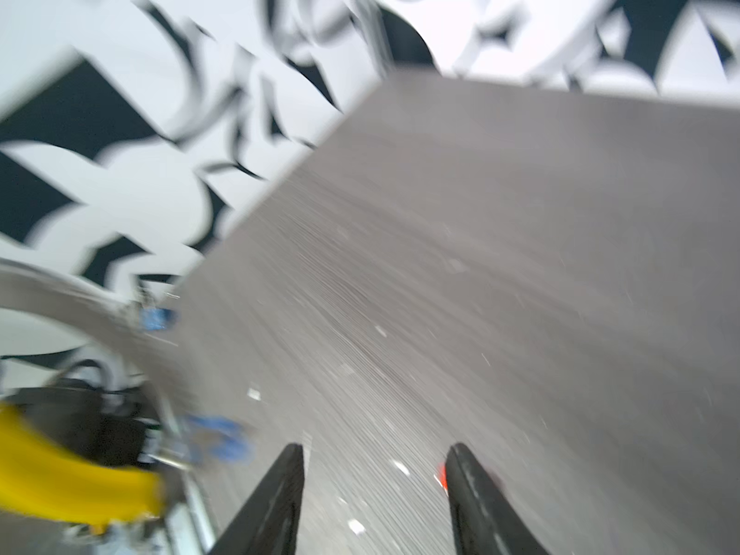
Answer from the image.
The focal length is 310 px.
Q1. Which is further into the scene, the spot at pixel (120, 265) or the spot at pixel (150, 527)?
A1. spot at pixel (120, 265)

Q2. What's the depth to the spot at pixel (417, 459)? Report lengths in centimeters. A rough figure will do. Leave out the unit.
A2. 29

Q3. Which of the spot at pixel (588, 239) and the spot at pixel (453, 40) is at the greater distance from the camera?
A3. spot at pixel (453, 40)

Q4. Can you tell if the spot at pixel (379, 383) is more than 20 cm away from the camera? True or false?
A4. true

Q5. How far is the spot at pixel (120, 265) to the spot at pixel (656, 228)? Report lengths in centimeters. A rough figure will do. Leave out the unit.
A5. 80

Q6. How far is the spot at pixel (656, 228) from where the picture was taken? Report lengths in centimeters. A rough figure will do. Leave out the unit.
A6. 31

